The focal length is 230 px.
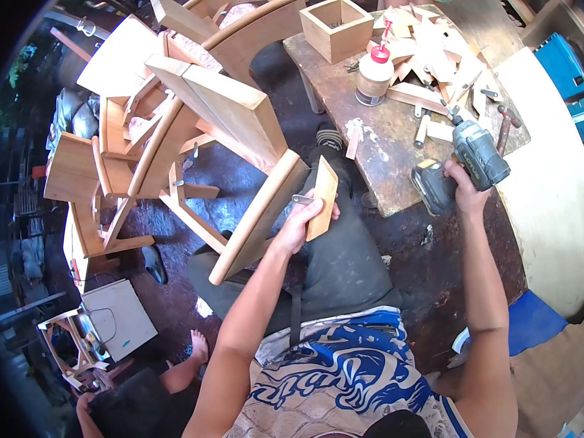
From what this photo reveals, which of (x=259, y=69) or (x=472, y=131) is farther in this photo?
(x=259, y=69)

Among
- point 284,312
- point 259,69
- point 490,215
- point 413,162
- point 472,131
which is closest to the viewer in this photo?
point 472,131

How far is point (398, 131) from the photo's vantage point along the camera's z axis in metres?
0.476

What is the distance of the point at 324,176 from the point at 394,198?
0.225 m

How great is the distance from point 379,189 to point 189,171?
1.130 meters

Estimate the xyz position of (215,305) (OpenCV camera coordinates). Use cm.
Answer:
(-21.7, 23.5, 56.2)

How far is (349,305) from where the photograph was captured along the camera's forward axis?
17.96 inches

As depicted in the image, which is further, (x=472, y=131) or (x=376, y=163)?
(x=376, y=163)

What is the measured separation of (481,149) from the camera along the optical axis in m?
0.210

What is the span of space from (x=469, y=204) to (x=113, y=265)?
2.276 metres

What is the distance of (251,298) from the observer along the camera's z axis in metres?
0.372

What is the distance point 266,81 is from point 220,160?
52.4 centimetres

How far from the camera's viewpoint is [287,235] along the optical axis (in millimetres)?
390

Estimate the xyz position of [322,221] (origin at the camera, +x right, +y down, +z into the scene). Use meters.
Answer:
(0.055, 0.005, 0.399)

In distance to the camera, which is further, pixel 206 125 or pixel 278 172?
pixel 206 125

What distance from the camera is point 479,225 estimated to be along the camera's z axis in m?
0.274

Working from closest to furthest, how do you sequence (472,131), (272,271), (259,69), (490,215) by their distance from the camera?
(472,131) → (272,271) → (490,215) → (259,69)

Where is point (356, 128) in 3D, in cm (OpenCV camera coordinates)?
(15.0, -22.0, 49.3)

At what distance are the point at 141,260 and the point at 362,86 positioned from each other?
1.723m

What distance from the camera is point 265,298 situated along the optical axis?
386 mm

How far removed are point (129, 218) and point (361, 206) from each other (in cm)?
168.1

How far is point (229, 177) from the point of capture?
1.156 metres

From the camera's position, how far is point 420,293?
96.3 centimetres
